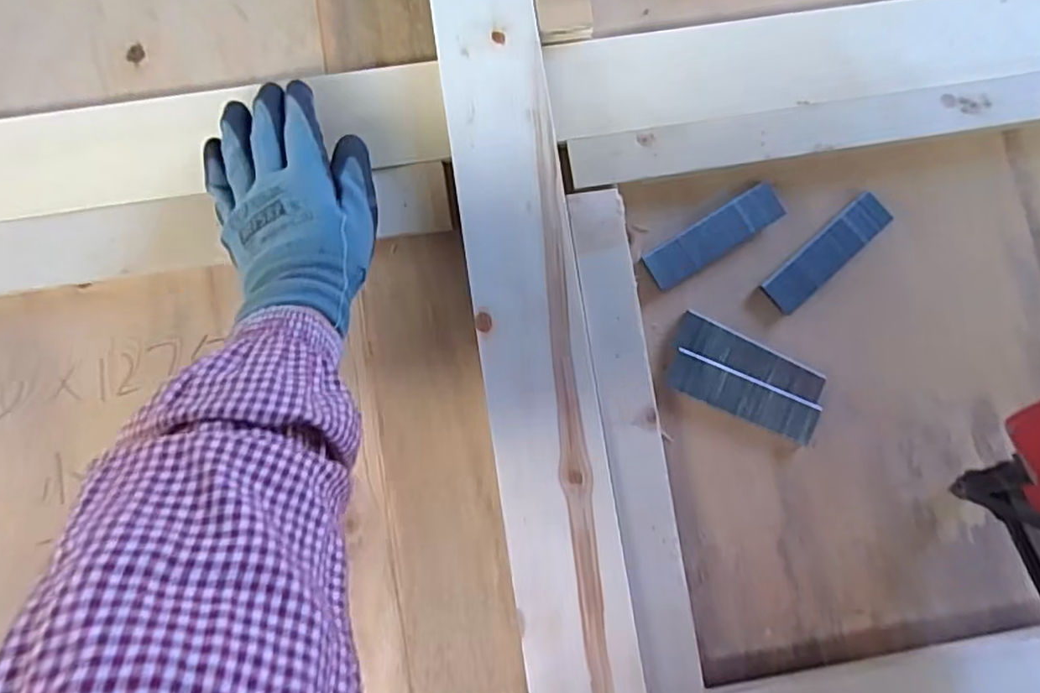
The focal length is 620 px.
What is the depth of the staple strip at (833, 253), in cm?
44.6
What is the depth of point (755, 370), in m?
0.429
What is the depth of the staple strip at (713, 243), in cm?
44.3
